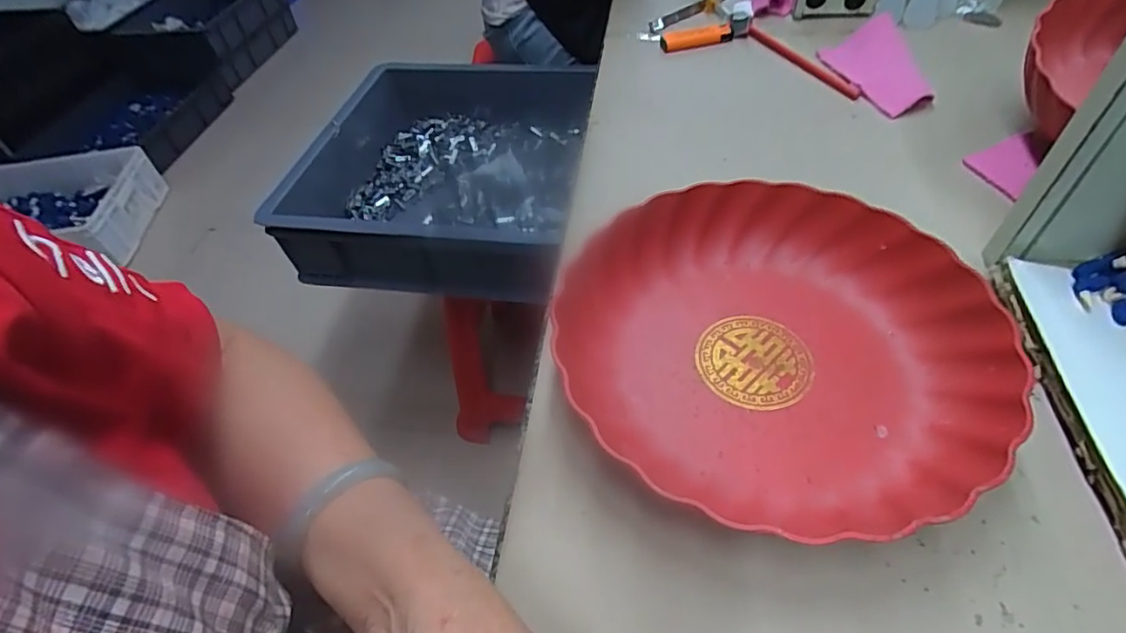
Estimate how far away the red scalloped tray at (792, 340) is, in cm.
33.9
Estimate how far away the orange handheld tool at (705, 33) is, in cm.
64.0
